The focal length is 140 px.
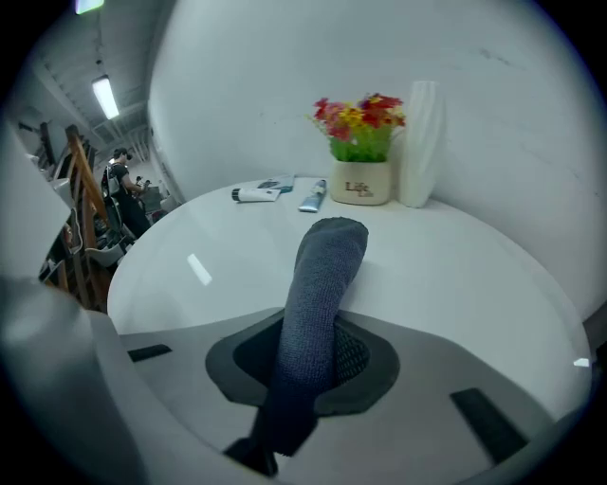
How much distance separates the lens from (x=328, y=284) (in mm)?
88

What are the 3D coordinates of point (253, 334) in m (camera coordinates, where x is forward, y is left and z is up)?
(0.063, 0.026, -0.048)

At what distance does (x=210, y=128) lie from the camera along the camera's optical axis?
0.531 meters

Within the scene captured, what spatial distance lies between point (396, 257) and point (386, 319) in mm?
81

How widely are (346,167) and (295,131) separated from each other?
0.768 feet

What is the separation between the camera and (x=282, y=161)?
43.8 cm

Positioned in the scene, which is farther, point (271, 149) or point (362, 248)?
point (271, 149)

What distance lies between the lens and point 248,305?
0.141 meters

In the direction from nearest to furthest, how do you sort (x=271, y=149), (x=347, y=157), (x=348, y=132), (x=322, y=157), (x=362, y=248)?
(x=362, y=248) < (x=348, y=132) < (x=347, y=157) < (x=322, y=157) < (x=271, y=149)

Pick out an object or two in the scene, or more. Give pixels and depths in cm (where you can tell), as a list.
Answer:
- tabletop [473,276]
- cloth [319,295]: 8.4 cm

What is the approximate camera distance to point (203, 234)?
269mm

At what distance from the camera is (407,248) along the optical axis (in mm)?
166

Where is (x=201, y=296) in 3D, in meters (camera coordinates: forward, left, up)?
(0.154, 0.133, -0.072)

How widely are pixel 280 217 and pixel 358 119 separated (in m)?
0.202

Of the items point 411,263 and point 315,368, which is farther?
point 411,263

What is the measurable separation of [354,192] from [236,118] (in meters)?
0.547

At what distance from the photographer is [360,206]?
0.838ft

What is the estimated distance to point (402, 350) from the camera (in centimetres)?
10.0
